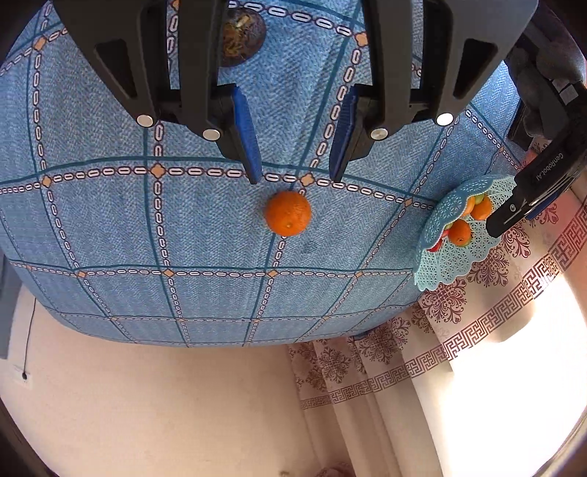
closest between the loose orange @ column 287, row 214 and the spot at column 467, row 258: loose orange @ column 287, row 214
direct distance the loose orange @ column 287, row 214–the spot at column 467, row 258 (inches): 13.5
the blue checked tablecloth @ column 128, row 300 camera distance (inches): 9.6
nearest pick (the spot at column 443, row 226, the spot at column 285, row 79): spot at column 285, row 79
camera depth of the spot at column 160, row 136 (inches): 5.2
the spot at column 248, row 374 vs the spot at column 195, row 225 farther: spot at column 248, row 374
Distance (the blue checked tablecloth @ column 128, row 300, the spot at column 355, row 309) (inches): 15.3
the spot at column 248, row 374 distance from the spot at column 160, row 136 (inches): 42.7
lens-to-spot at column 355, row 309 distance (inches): 16.0
